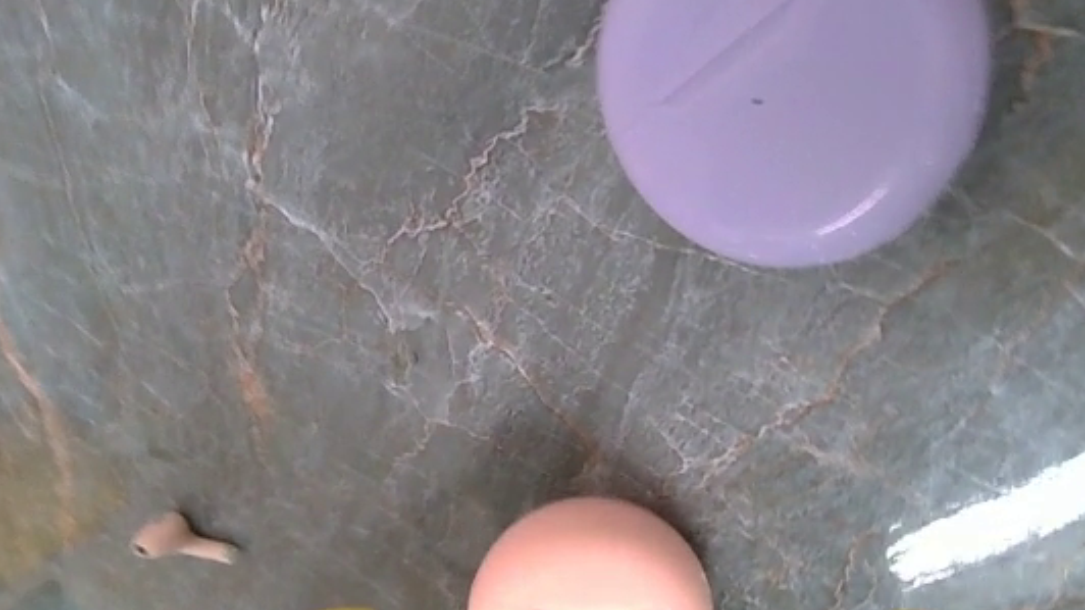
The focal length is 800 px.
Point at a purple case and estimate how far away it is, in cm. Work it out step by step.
Pixel: (794, 60)
Endpoints: (598, 66), (990, 66)
Size in pixels = 990 - 598 = 392 px
True size ~ 4.8 cm
Depth = focal length * true size / size in pixels = 800 * 4.8 / 392 = 9.8 cm
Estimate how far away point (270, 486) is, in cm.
22.9
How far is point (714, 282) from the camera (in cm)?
13.5
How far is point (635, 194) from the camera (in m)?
0.133
